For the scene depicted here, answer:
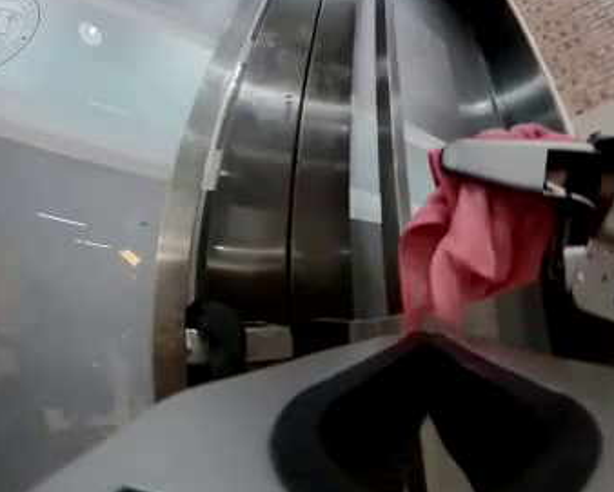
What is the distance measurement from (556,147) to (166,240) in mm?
268

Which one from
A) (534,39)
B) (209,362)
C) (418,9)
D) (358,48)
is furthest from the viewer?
(534,39)

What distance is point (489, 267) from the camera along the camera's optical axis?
14.1 centimetres

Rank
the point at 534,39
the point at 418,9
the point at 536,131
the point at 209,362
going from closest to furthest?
the point at 536,131 < the point at 209,362 < the point at 418,9 < the point at 534,39

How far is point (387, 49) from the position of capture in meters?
0.382

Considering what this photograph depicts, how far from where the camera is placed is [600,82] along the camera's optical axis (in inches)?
28.79

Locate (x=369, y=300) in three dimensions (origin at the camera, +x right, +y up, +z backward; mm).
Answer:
(83, -77, -373)

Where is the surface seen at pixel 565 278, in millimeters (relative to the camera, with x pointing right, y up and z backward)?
(155, -28, -120)

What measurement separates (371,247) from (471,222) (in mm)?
245

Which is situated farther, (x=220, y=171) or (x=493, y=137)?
(x=220, y=171)

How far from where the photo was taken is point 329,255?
0.359m

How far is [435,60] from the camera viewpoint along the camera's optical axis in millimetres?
647

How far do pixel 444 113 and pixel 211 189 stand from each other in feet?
2.040

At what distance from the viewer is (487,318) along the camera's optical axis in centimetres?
51.5

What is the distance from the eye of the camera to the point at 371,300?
37.3 centimetres

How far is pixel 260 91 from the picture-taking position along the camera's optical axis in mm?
349

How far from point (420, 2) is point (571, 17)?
1386 mm

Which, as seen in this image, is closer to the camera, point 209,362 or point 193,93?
point 209,362

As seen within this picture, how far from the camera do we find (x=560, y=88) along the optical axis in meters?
0.953

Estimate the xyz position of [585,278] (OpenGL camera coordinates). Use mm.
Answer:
(162, -28, -109)

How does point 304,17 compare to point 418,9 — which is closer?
point 304,17

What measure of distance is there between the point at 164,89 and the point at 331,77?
25.7 cm

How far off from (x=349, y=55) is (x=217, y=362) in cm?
51.8
